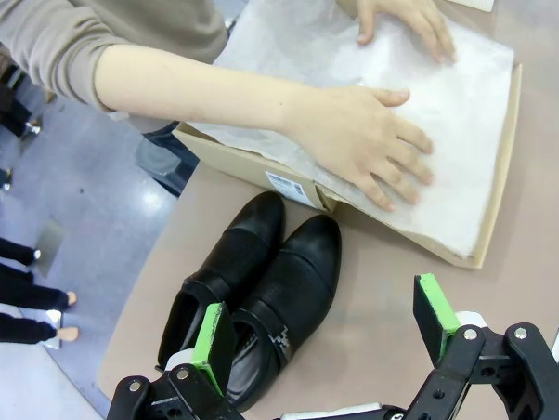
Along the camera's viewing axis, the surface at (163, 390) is 0.092 m out.
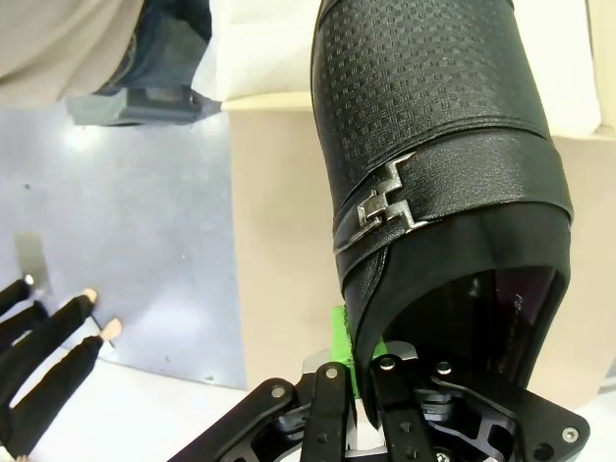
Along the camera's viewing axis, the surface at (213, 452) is 0.084 m out.
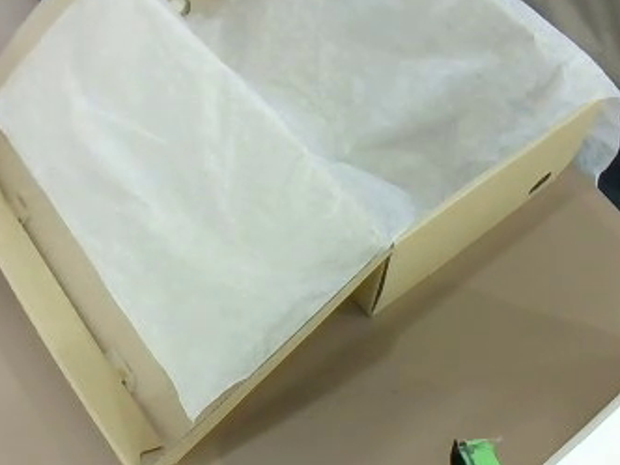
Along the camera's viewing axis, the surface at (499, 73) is 0.449 m out.
